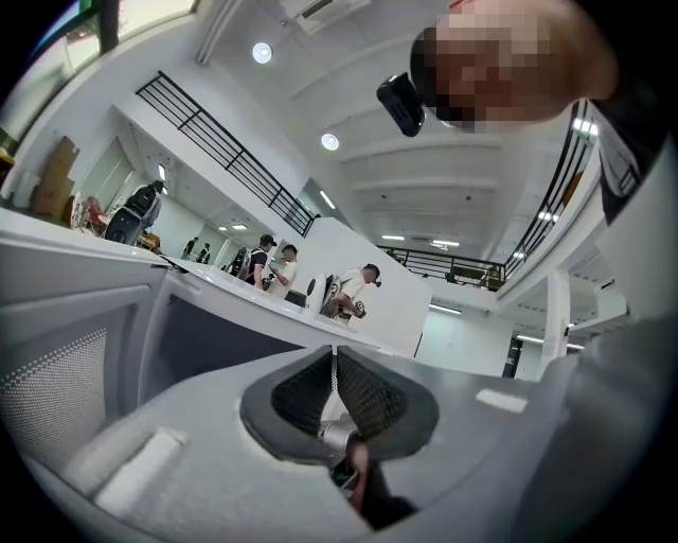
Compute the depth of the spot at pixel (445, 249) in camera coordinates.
5.651 m or so.
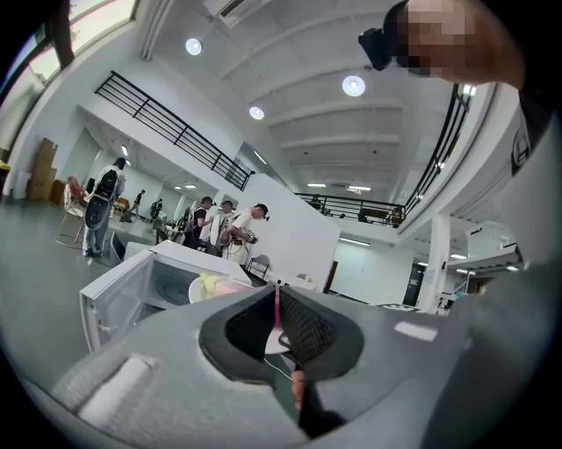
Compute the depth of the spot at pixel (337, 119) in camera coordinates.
3.646 m or so.
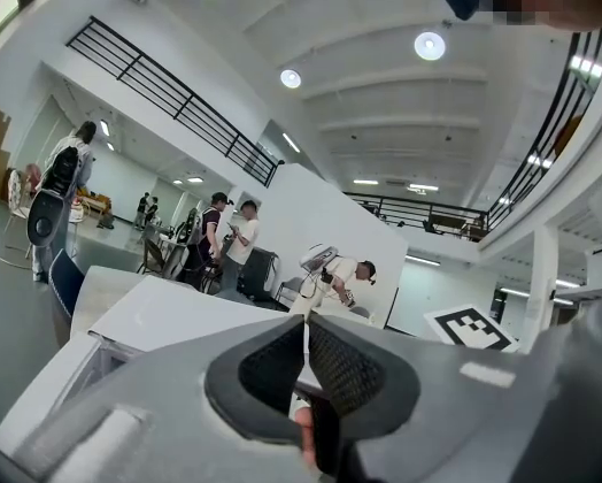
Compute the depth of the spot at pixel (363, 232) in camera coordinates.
2.948 m or so.
